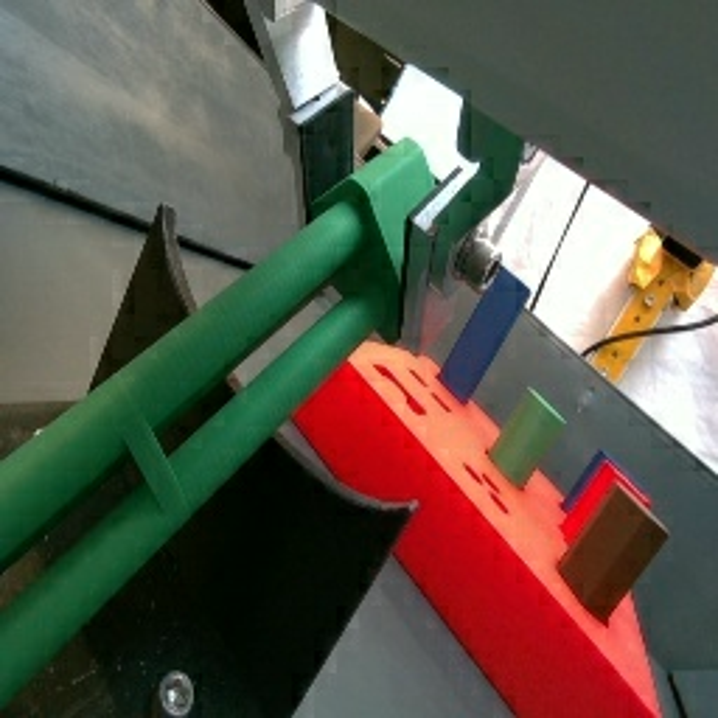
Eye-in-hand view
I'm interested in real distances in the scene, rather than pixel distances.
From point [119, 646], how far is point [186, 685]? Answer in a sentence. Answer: The direct distance between point [119, 646] and point [186, 685] works out to 2.0 cm.
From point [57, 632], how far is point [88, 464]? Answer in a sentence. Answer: The direct distance between point [57, 632] and point [88, 464] works out to 2.7 cm.
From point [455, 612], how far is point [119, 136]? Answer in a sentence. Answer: The direct distance between point [455, 612] and point [119, 136] works out to 34.8 cm.
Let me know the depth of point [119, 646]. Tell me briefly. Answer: Point [119, 646] lies at roughly 11.7 cm from the camera.
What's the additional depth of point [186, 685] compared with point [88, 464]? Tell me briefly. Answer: Relative to point [88, 464], point [186, 685] is further back by 2.9 cm.
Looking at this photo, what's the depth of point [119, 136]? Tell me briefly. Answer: In camera coordinates, point [119, 136] has a depth of 33.7 cm.
